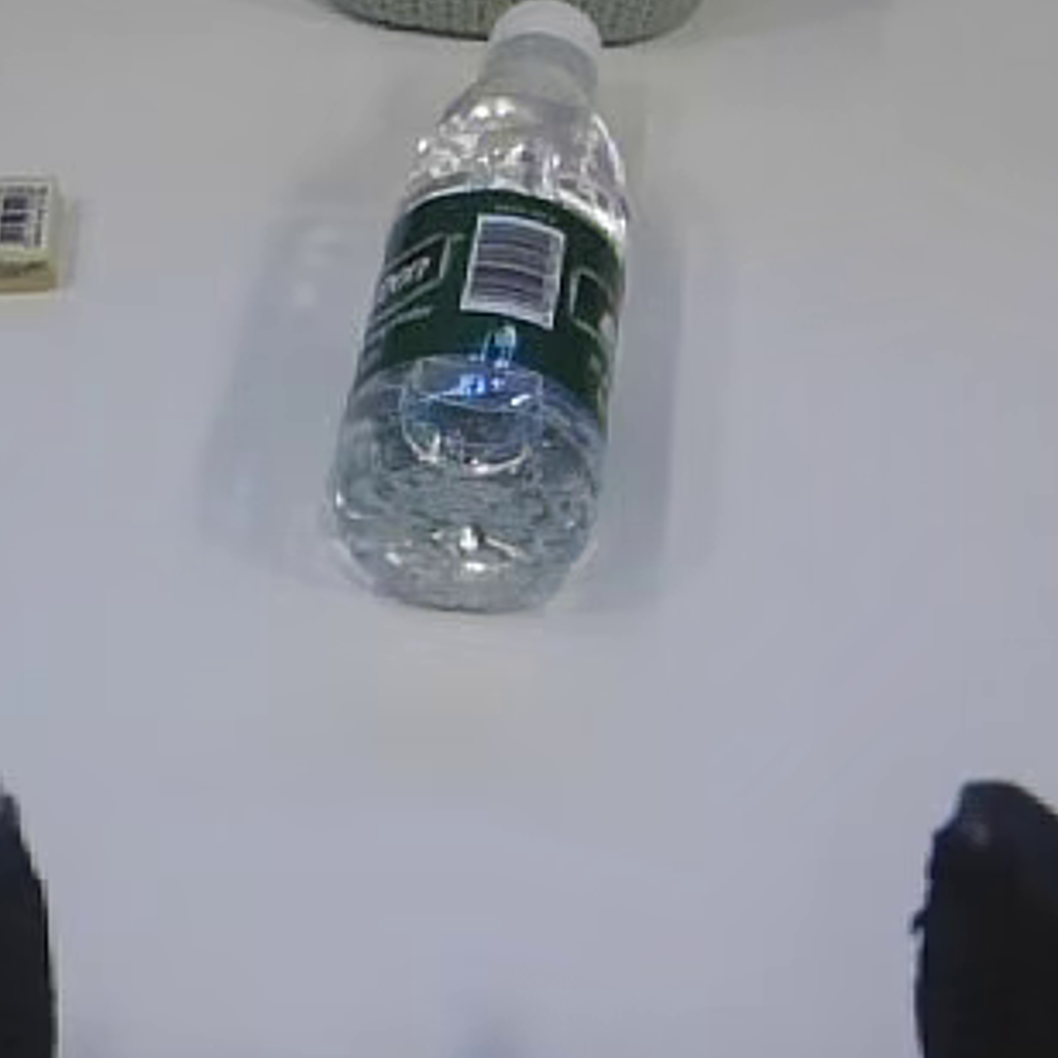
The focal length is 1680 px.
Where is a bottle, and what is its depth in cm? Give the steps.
Position in the image: (468, 455)
Edge pixels: (377, 290), (616, 318)
Size in the image = √((616 - 377)² + (318 - 290)²) = 241 px
True size ≈ 5.6 cm
Distance from the camera = focal length · true size / size in the image = 1680 · 5.6 / 241 = 39.0 cm
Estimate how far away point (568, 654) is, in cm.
38.7
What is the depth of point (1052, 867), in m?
0.101
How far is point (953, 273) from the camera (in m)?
0.467
